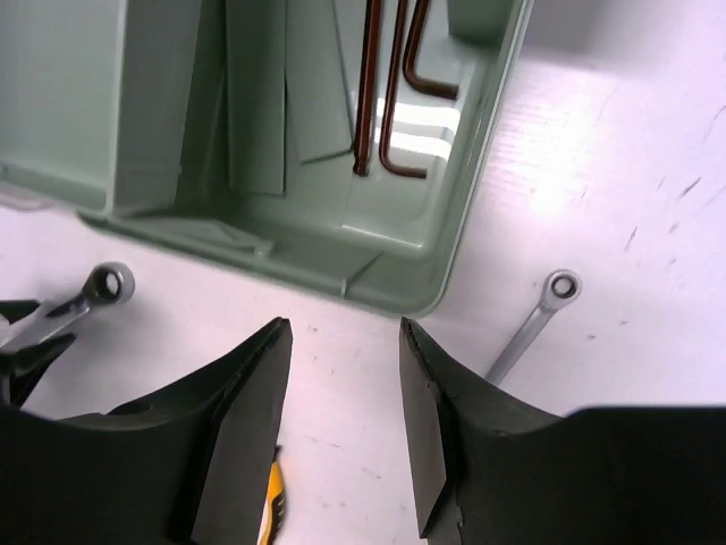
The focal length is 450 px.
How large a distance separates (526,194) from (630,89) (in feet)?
0.279

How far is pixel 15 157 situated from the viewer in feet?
0.708

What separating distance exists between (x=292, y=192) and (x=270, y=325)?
0.660ft

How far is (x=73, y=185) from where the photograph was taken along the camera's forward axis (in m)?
0.199

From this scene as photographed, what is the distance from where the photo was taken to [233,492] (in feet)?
0.276

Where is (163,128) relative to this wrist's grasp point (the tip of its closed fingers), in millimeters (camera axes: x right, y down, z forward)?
(-82, -83, 46)

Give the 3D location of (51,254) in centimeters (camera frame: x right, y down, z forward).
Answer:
(-27.7, -2.2, 39.0)

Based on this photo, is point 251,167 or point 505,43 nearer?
point 505,43

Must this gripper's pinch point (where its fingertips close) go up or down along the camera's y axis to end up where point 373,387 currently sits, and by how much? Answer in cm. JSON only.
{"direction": "down", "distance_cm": 6.7}

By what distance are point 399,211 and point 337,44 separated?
11.9cm

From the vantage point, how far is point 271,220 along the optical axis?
330 mm

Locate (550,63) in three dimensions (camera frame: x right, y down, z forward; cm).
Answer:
(11.7, -13.5, 27.5)

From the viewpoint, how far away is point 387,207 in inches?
12.33

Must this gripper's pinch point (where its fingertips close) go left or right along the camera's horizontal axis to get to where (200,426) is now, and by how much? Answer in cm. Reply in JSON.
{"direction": "left", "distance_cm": 1.8}

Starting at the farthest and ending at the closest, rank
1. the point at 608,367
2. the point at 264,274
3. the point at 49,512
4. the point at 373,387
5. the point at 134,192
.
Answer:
the point at 373,387 → the point at 608,367 → the point at 264,274 → the point at 134,192 → the point at 49,512

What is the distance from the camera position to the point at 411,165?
0.304 m

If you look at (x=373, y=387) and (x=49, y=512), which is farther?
(x=373, y=387)

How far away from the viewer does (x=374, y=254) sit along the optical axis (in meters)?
0.293

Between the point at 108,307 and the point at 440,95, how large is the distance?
0.324 m

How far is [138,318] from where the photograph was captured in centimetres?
38.0

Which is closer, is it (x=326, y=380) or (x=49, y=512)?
(x=49, y=512)

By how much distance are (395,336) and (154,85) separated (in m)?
0.221

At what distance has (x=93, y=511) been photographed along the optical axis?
47 mm

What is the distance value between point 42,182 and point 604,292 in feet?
1.065

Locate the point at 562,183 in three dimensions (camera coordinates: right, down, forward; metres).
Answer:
(0.128, -0.062, 0.286)

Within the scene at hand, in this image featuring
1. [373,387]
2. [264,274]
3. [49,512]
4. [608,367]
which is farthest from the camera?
[373,387]

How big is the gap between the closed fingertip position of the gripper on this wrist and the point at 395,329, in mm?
183
